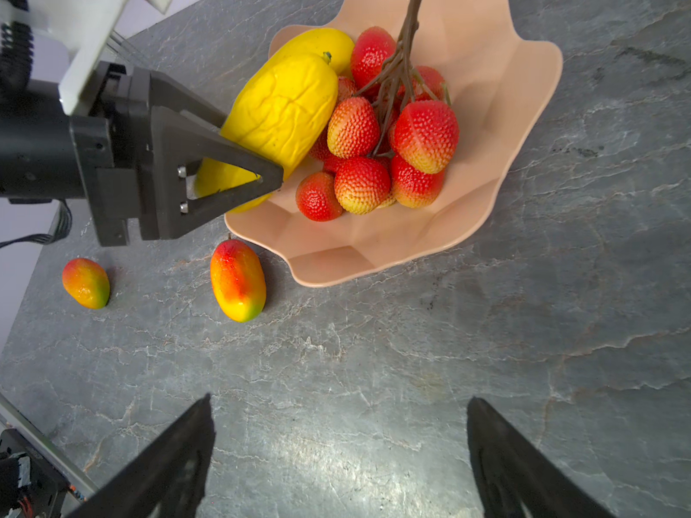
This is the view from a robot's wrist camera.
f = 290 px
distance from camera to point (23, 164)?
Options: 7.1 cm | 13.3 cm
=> 13.3 cm
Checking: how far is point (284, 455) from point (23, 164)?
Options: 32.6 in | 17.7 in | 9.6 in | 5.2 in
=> 9.6 in
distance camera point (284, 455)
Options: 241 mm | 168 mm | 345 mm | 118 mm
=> 241 mm
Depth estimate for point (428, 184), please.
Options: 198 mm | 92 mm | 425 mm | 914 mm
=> 198 mm
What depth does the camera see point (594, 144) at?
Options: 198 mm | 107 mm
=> 198 mm
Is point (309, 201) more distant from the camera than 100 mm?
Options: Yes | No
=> Yes
